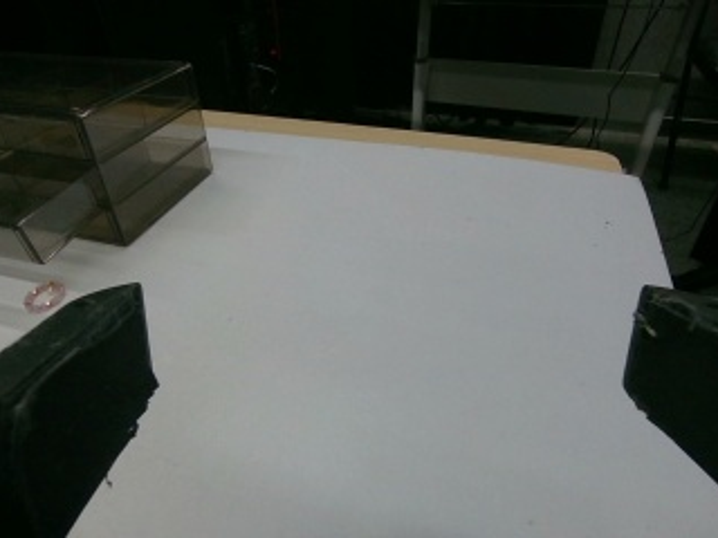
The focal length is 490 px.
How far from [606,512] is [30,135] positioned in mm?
401

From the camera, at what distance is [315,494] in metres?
0.212

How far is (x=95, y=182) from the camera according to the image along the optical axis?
1.088ft

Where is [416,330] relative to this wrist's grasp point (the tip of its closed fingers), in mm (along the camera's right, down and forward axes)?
(29, 30, 178)

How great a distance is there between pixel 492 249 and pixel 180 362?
0.727 feet

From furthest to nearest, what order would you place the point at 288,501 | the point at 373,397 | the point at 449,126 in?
the point at 449,126
the point at 373,397
the point at 288,501

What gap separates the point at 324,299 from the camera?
0.314m

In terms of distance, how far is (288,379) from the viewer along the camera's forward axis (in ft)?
0.863

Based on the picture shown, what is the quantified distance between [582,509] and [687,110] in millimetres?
2121

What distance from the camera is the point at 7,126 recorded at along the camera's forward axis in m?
0.329

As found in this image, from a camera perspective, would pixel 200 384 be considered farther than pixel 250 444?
Yes

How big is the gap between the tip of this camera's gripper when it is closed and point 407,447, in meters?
0.142

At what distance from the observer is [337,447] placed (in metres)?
0.230

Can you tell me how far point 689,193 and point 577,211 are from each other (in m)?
1.513

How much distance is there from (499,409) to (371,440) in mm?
67

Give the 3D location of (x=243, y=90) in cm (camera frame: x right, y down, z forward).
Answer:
(-45.2, -69.6, 188.4)

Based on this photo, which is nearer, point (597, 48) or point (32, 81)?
point (32, 81)

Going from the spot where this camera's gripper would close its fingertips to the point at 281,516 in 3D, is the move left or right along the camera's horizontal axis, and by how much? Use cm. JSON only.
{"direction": "left", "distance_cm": 3.8}

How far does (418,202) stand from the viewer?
407mm

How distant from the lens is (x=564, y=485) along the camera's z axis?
0.214m

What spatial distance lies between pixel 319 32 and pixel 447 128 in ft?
2.100

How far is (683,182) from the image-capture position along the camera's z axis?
1.659m

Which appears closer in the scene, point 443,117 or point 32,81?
point 32,81

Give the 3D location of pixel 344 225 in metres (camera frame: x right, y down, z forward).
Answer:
(-0.012, -0.034, 0.385)

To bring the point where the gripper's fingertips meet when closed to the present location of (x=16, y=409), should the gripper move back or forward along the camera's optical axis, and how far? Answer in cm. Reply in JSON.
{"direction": "back", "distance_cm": 5.9}

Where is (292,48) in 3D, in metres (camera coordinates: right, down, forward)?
(-0.245, -0.817, 1.787)

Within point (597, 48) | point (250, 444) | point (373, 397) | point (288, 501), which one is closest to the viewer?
point (288, 501)
